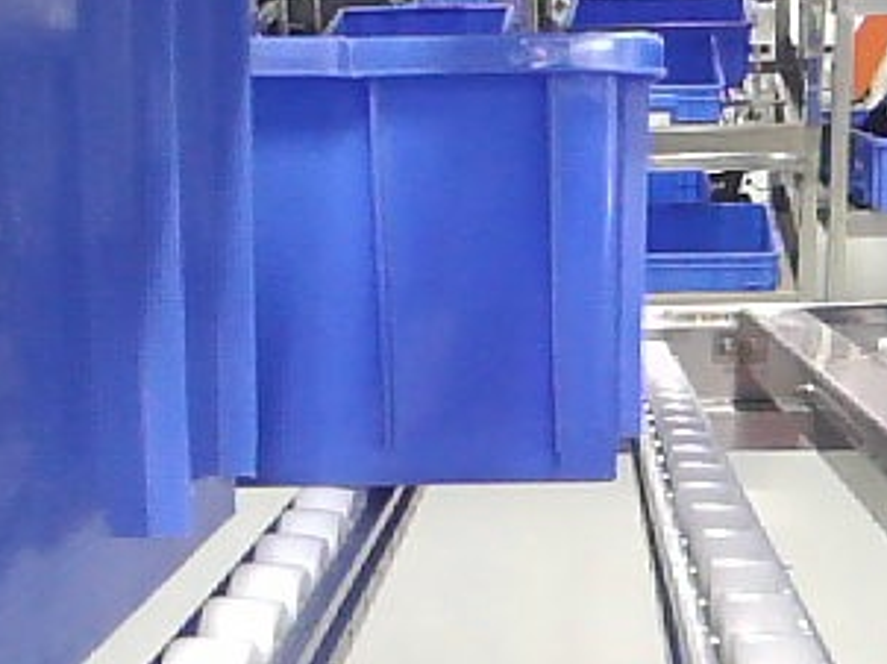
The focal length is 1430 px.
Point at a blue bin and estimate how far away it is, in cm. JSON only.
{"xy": [450, 315], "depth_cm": 55.1}
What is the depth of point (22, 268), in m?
0.286
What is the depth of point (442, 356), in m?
0.555
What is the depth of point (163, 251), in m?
0.348
